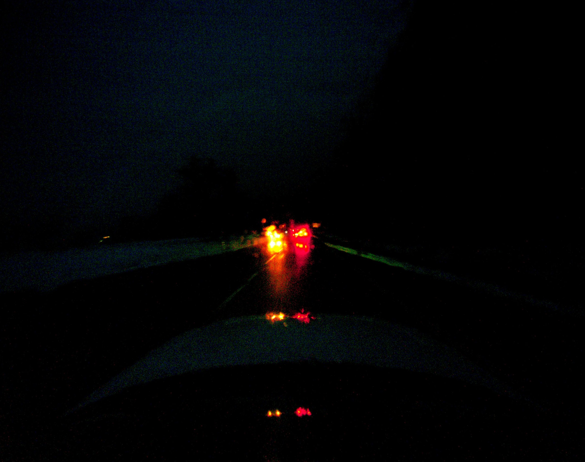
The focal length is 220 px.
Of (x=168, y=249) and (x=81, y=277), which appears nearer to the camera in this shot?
(x=81, y=277)

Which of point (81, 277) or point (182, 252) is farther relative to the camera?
point (182, 252)

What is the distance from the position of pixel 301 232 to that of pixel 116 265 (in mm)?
23766

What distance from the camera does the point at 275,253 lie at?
15.2 meters

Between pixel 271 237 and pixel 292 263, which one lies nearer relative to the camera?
pixel 292 263

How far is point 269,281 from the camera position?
6780mm

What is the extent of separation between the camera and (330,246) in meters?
19.2

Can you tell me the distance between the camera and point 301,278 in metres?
7.14

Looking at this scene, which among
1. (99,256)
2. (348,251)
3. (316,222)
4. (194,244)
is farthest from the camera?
(316,222)

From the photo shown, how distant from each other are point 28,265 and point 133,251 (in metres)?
5.70

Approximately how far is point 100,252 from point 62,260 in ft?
15.1

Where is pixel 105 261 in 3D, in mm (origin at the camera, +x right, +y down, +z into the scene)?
(-10636, 1734, 12218)

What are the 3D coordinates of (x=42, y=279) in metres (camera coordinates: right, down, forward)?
(-10.06, 1.94, 8.65)

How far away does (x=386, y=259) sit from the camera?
10517mm

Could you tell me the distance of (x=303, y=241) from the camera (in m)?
33.2

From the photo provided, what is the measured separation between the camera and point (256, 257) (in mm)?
13592

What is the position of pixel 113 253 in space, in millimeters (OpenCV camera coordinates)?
(-14588, 1879, 17425)

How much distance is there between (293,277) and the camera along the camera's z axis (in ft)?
23.8

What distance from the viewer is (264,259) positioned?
1230 cm

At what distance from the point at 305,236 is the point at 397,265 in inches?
959

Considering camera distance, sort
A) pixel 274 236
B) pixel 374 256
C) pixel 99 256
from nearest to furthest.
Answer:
pixel 374 256 → pixel 99 256 → pixel 274 236

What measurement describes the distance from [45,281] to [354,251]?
1474 centimetres

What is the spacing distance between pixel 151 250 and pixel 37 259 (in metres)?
7.19
